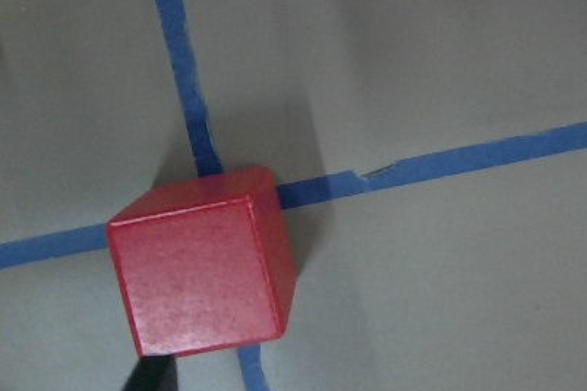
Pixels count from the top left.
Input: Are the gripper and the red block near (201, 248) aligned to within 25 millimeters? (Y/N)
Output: N.
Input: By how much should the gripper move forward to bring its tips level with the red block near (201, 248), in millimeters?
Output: 58 millimeters.
